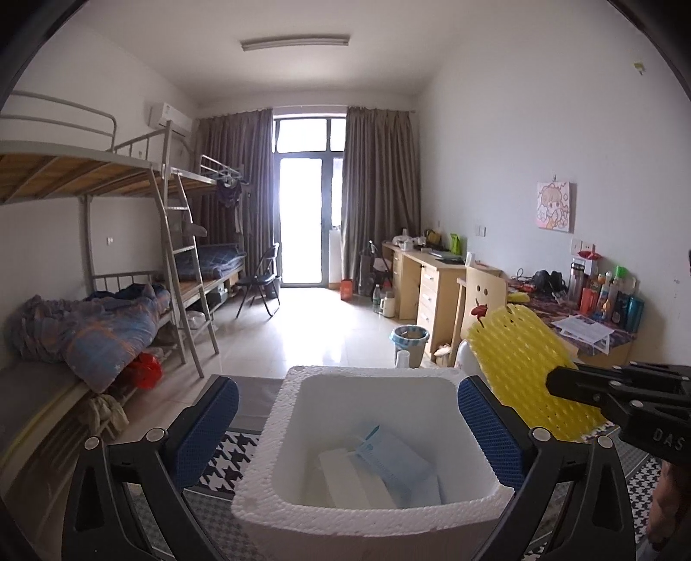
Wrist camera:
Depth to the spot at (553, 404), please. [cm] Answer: 11.8 centimetres
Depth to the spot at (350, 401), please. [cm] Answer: 25.0 centimetres
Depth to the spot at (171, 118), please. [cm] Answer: 215.1 centimetres
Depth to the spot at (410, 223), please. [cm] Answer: 366.9 centimetres
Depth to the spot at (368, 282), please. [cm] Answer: 339.6 centimetres
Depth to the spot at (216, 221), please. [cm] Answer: 343.4 centimetres
